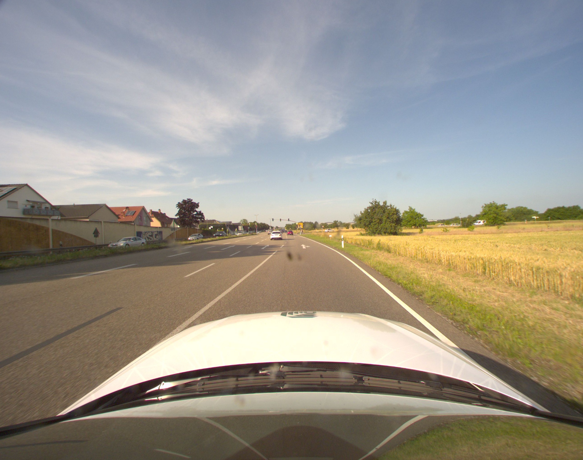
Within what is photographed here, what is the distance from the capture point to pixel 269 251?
16.4m

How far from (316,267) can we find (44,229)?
27481mm

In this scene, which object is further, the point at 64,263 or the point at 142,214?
the point at 142,214

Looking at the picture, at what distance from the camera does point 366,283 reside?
609 centimetres

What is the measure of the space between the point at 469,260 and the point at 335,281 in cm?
536

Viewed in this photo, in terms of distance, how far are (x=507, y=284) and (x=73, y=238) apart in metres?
34.7

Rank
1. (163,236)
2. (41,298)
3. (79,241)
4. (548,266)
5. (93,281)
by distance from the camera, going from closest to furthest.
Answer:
(41,298)
(548,266)
(93,281)
(79,241)
(163,236)

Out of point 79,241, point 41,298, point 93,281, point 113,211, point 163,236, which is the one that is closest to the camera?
point 41,298

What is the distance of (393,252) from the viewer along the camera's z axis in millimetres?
13388

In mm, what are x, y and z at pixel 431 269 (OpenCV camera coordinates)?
(5083, 1494, 8155)

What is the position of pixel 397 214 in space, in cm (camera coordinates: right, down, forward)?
(1551, -214, 3315)

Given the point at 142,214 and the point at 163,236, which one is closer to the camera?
the point at 163,236

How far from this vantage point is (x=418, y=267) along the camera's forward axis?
869cm

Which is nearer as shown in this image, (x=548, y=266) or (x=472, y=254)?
(x=548, y=266)

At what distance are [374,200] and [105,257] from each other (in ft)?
105

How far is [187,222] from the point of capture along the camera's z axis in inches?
2475

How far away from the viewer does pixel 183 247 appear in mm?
21407

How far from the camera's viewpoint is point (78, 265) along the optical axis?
394 inches

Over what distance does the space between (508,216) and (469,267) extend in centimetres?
9292

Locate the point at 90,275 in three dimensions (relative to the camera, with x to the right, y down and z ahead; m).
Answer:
(-7.11, 1.62, 7.56)

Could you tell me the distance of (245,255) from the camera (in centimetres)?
1366

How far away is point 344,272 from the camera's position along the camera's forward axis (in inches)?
309

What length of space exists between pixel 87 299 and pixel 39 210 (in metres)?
51.9
